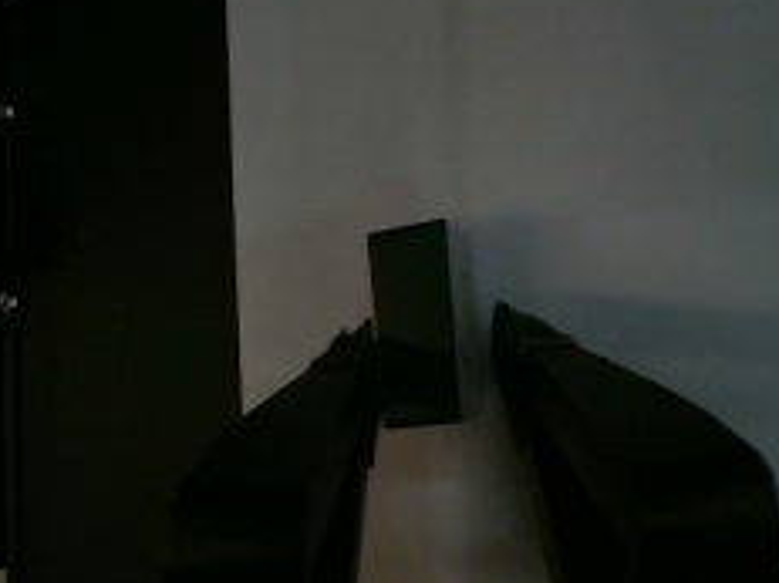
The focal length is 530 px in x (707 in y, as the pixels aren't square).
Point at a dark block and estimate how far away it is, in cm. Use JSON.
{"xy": [416, 328], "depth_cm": 12.2}
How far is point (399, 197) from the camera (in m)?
0.161
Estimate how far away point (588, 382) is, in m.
0.099
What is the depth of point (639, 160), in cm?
14.4
